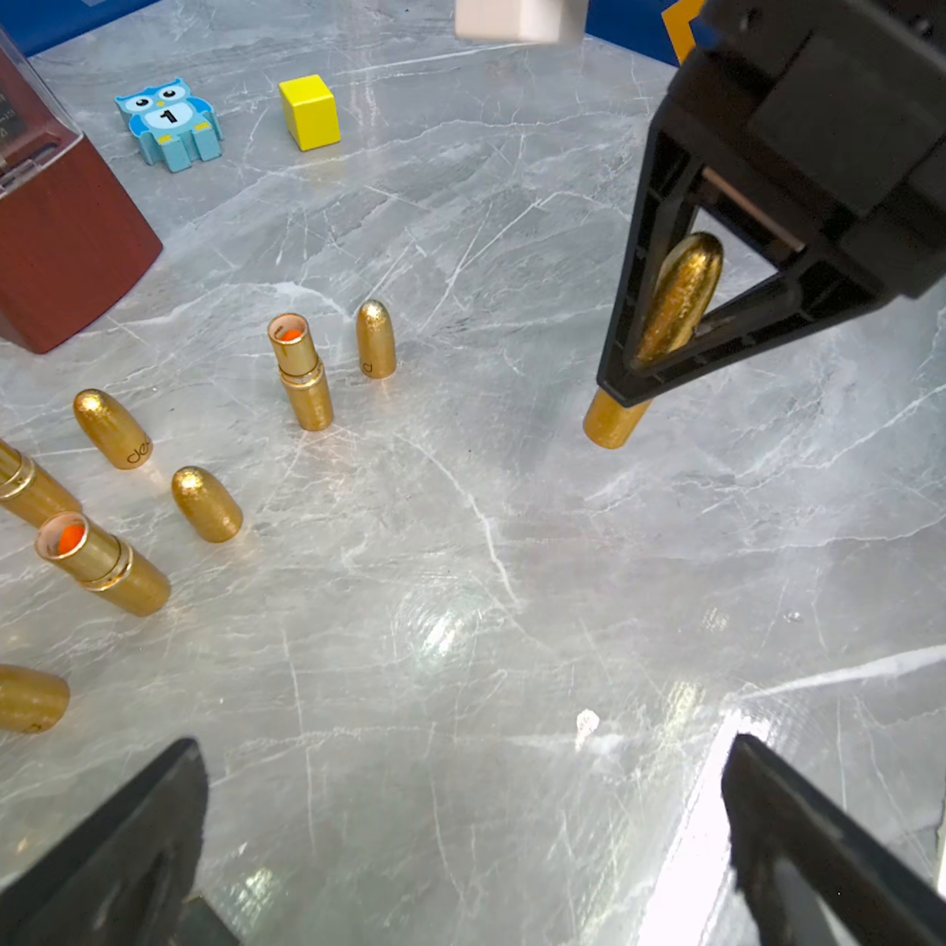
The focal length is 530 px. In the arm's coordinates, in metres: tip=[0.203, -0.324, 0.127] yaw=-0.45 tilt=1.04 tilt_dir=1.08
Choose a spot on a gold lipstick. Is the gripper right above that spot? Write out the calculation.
Gold lipstick: pixel (682, 282)
Going straight down, the gripper lands at: (450, 793)
Offset right in the picture ≈ 0.062 m
Offset up in the picture ≈ 0.115 m
Picture right, in the arm's axes = (cos(yaw), sin(yaw)) = (cos(-0.45), sin(-0.45)) = (0.900, -0.435)
Picture up, in the arm's axes = (-sin(yaw), cos(yaw)) = (0.435, 0.900)
Move = offset right · picture right + offset up · picture up = 0.062 · (0.900, -0.435) + 0.115 · (0.435, 0.900) = (0.106, 0.077) m
Target = tip + move = (0.203, -0.324) + (0.106, 0.077) = (0.309, -0.247) m
Distance to move = √(0.106² + 0.077²) = 0.131 m
Lined up (within 0.02 m)? 0.131 ≥ 0.02, so no
